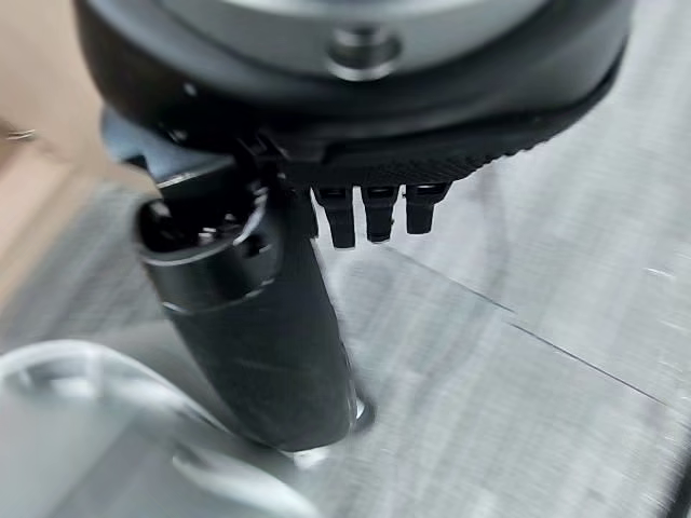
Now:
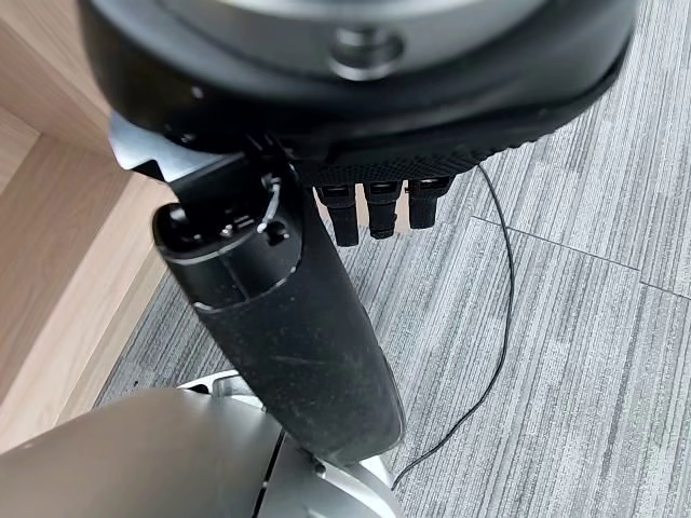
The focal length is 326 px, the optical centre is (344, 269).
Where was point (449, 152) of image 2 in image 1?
on the gripper
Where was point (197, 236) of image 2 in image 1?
on the gripper
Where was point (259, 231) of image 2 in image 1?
moved
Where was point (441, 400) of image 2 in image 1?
hidden
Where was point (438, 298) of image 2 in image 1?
hidden
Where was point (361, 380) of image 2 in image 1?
on the gripper
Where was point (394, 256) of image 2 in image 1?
hidden
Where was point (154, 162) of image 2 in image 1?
on the gripper
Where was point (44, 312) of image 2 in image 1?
out of view
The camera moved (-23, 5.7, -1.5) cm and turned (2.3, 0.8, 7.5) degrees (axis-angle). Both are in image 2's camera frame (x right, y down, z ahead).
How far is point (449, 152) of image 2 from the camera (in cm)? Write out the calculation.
In image 1: it moves with the camera, so can't triangulate
Depth by eye ≈ 6.1 cm
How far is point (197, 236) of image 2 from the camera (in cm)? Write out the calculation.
In image 1: it moves with the camera, so can't triangulate
Depth by eye ≈ 6.9 cm
